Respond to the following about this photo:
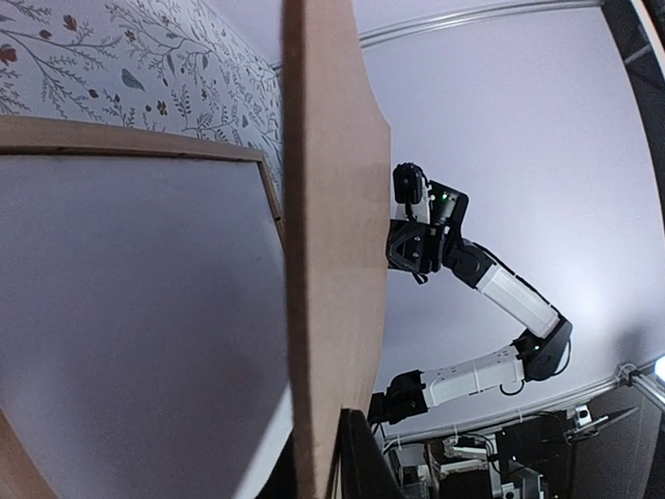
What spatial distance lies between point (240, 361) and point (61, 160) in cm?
22.9

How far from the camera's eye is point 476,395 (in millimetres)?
813

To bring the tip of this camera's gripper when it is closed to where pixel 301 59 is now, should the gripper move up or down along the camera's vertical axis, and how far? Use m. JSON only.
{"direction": "up", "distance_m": 0.078}

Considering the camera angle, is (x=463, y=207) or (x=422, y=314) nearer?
(x=463, y=207)

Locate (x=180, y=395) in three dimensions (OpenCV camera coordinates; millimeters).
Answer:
(-105, 106, 218)

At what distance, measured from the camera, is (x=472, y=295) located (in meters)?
0.788

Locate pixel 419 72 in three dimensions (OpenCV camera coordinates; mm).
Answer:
(215, -413, 763)

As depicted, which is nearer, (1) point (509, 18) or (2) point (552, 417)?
(1) point (509, 18)

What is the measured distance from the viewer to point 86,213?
0.621ft

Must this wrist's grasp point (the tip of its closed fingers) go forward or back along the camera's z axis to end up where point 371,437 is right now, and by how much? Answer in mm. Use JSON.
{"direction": "back", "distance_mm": 19}

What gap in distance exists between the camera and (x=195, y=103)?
0.367m

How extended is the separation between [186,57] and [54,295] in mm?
327

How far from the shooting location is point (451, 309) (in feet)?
2.638

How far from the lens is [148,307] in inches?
8.67

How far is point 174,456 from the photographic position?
18.5cm

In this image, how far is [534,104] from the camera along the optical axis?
28.25 inches

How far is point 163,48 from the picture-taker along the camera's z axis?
1.025 ft

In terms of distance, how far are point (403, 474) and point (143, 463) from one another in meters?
1.052

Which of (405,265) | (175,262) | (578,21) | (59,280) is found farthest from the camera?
(578,21)

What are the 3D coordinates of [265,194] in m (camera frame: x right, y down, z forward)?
(-0.088, -0.068, 0.477)

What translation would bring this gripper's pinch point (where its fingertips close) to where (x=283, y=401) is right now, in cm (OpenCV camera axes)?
(-5.1, 12.1, 26.8)

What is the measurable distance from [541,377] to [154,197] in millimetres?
653

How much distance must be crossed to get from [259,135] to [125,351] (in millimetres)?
443

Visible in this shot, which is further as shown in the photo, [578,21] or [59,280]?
[578,21]

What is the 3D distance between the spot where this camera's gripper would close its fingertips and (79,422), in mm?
150

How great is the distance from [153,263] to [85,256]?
0.195ft

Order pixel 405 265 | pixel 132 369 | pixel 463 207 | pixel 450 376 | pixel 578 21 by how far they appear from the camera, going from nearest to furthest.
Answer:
pixel 132 369, pixel 405 265, pixel 463 207, pixel 450 376, pixel 578 21
